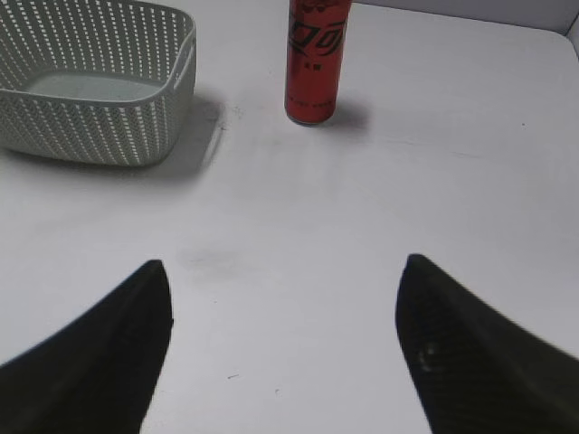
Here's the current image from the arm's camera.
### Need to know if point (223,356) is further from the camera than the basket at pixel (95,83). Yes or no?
No.

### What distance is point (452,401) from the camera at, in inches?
About 3.6 inches.

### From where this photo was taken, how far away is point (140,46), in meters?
About 0.471 meters.

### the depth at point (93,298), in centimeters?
About 34.5 centimeters.

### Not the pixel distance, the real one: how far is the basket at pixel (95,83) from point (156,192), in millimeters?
About 180 millimeters.

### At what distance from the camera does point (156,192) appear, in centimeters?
About 41.2 centimeters.

